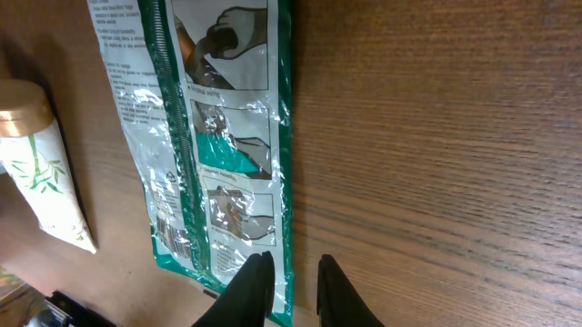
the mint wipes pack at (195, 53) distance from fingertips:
112 mm
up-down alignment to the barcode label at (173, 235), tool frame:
75 mm down
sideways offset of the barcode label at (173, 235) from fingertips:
90 mm to the left
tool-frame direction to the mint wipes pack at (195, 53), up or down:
up
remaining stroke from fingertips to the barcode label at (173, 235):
111 mm
